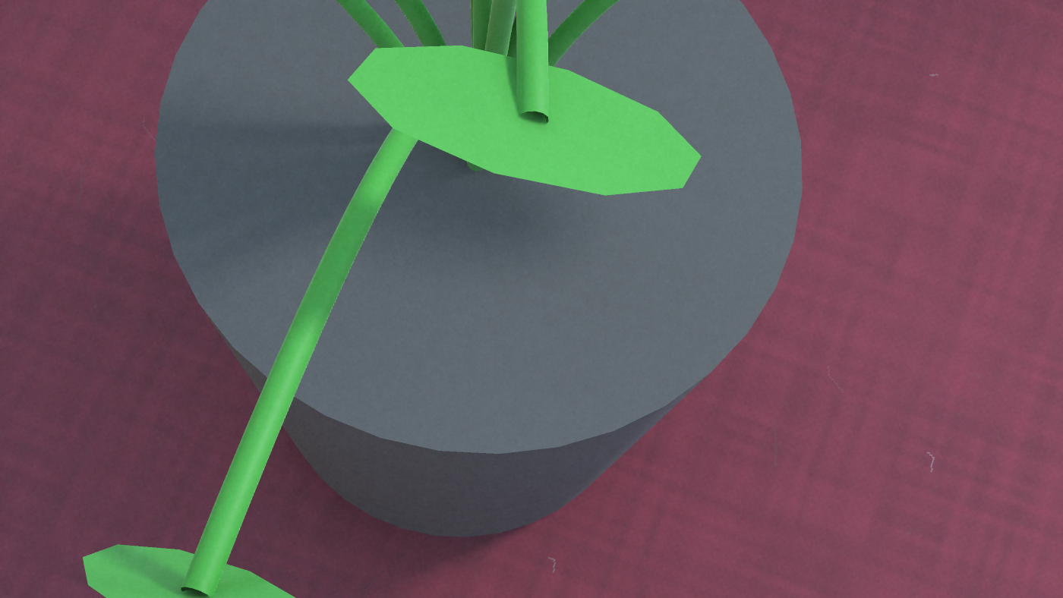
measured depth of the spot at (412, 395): 39.9 cm
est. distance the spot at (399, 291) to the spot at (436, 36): 5.1 cm
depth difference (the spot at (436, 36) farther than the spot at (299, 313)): 11.3 cm
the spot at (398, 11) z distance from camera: 43.2 cm
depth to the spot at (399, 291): 40.8 cm
